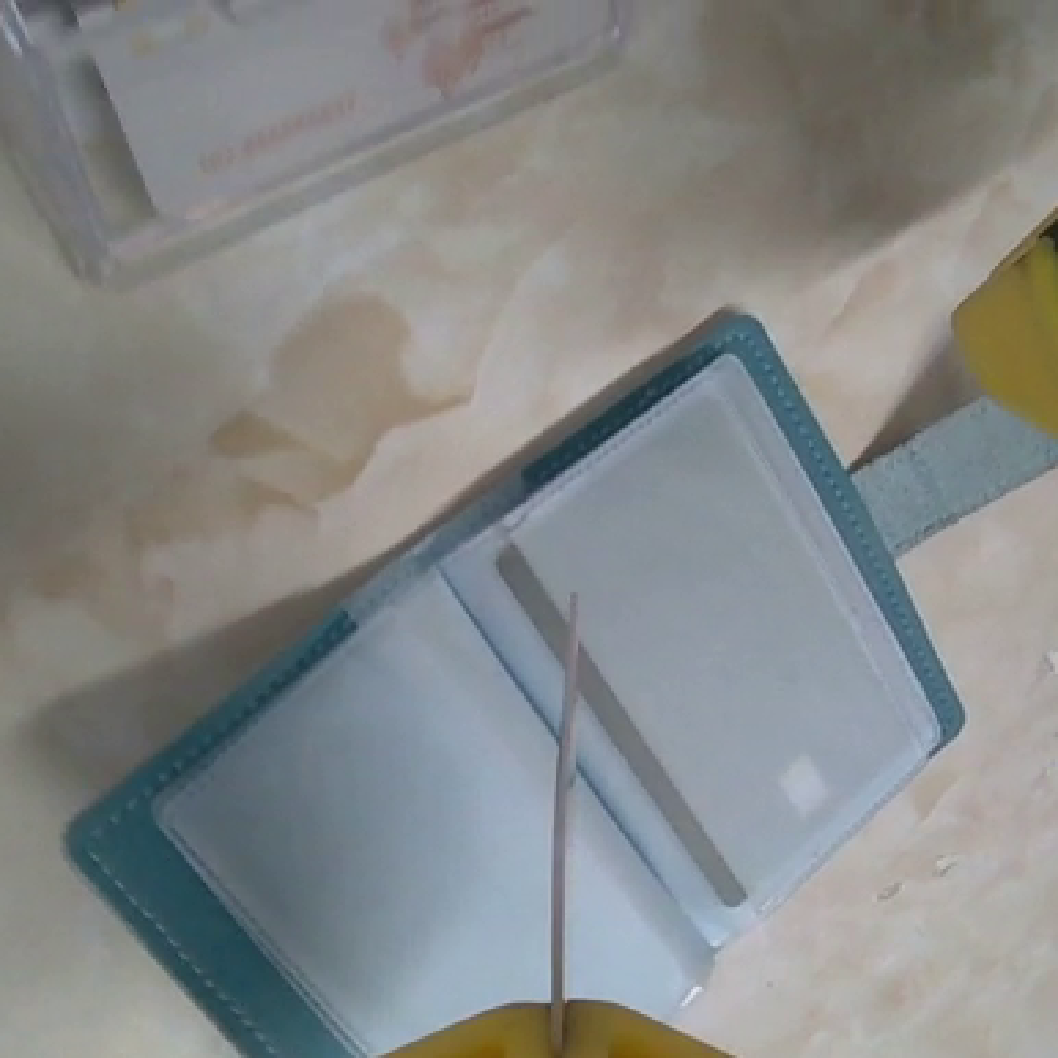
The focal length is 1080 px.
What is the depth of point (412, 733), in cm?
18.3
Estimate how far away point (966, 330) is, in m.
0.167
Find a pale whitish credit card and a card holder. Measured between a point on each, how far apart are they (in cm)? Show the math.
Pale whitish credit card: pixel (239, 97), depth: about 17.2 cm
Card holder: pixel (330, 856), depth: about 17.4 cm
Offset in the image plane: about 12.3 cm
Depth offset = 17.4 - 17.2 = 0.2 cm
Total distance = sqrt(offset in the image plane^2 + depth offset^2) = sqrt(12.3^2 + 0.2^2) = 12.3 cm
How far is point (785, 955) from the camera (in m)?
0.232
